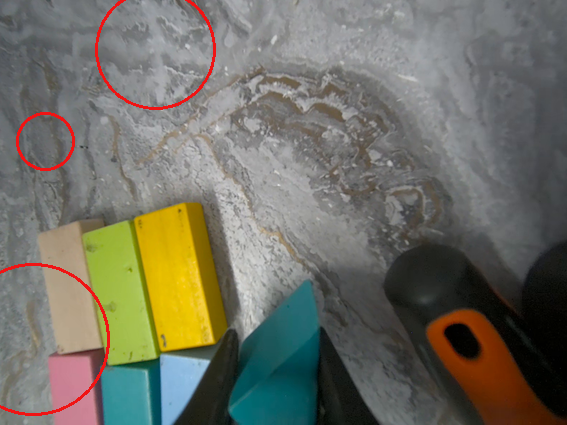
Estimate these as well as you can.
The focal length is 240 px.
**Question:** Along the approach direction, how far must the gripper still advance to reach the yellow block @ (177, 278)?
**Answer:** Around 18 millimeters.

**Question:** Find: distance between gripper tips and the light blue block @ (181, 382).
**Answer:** Around 48 millimeters.

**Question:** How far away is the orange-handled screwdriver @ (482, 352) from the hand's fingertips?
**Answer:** Around 65 millimeters.

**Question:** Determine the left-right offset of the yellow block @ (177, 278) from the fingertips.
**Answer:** Left: 44 millimeters.

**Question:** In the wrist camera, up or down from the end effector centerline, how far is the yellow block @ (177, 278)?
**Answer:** Up: 14 millimeters.

